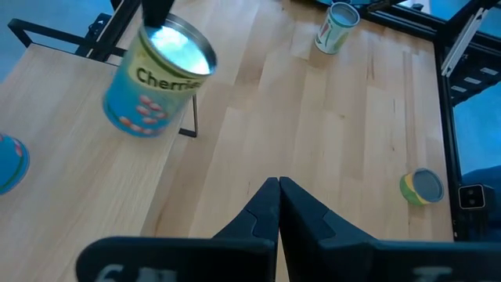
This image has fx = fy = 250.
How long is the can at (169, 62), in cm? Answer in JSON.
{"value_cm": 12.0}
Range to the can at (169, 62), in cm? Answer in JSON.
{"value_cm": 19.6}
